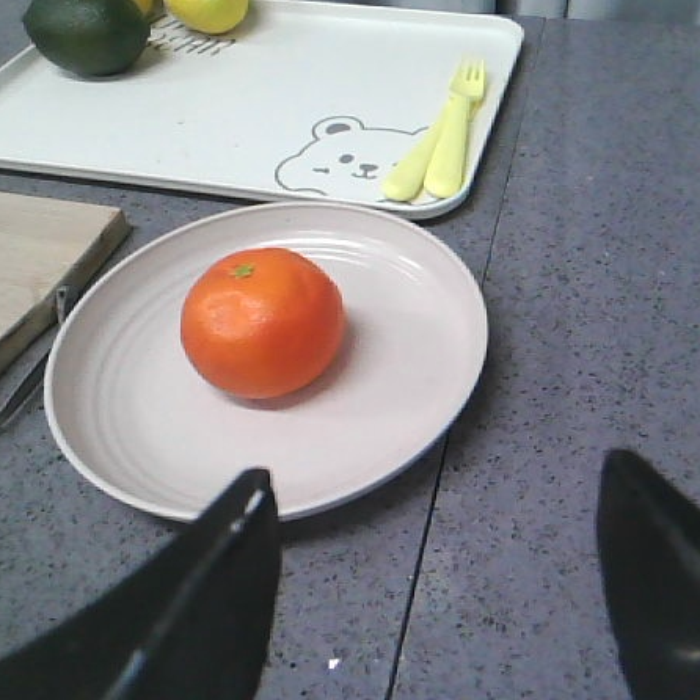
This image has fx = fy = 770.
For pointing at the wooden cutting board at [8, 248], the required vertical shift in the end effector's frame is down.
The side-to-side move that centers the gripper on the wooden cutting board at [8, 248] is 9.1in left.
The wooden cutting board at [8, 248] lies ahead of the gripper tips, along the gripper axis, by 12.1in.
